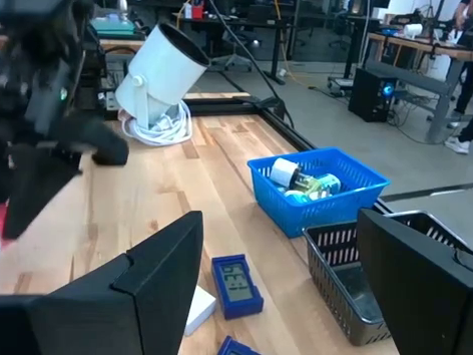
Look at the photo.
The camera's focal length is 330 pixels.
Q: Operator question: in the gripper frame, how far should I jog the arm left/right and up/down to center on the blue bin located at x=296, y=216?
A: right: 1.3 inches, down: 4.6 inches
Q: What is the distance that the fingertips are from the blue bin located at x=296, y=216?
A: 10.3 inches
